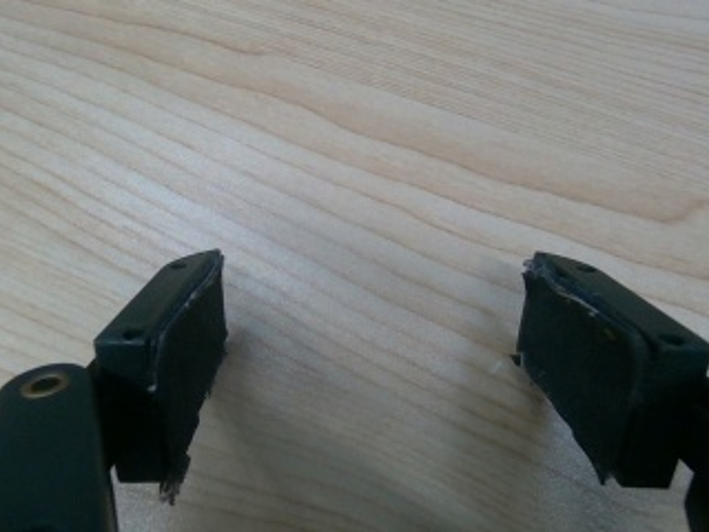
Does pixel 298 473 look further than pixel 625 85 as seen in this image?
No

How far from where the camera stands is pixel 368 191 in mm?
129

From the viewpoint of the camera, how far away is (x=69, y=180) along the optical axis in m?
0.13

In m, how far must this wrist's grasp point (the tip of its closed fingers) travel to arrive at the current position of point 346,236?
0.02

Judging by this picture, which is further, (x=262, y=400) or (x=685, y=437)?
(x=262, y=400)

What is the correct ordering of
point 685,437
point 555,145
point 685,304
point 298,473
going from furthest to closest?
point 555,145, point 685,304, point 298,473, point 685,437

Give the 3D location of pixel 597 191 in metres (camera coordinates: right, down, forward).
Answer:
(0.064, -0.020, 0.132)

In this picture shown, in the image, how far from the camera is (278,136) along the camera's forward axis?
0.447 ft

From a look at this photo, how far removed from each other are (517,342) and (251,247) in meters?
0.07

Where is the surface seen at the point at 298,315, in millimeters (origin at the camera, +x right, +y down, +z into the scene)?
(-13, 12, 111)

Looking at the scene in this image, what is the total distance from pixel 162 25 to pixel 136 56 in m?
0.02

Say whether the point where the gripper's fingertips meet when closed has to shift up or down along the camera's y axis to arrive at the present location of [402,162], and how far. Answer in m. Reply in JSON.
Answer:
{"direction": "up", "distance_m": 0.035}

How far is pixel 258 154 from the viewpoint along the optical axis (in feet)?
0.44

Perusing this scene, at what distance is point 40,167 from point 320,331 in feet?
0.30

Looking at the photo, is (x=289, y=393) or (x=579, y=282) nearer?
(x=579, y=282)

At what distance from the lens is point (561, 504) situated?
0.10 meters

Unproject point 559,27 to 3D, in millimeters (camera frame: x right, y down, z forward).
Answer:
(68, -80, 165)

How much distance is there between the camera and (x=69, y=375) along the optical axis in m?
0.06

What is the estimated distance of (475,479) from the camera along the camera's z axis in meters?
0.10

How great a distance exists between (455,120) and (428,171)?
0.069 ft

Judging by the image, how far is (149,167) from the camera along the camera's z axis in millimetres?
129

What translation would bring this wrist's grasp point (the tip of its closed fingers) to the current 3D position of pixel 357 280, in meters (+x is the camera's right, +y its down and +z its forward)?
(-0.001, -0.003, 0.003)

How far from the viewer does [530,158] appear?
13.7 centimetres

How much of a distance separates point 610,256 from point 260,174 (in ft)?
0.30

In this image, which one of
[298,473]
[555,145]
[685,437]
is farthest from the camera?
[555,145]

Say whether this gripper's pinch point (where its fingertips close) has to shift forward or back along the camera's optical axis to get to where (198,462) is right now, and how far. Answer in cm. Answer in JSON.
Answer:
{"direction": "back", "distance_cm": 1.8}
